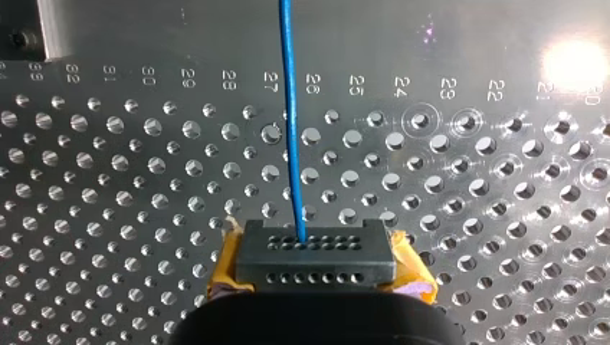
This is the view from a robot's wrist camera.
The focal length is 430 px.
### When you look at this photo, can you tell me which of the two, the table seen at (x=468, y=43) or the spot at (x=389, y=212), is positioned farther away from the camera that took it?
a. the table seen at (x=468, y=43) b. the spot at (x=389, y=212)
b

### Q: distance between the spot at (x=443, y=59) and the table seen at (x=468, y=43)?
11mm

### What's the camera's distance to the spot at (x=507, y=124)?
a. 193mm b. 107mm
a

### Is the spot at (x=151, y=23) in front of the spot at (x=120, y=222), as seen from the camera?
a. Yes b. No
a

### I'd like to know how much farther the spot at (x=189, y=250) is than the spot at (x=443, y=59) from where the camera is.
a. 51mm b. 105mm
a

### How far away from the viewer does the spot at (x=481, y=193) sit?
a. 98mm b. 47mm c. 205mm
c

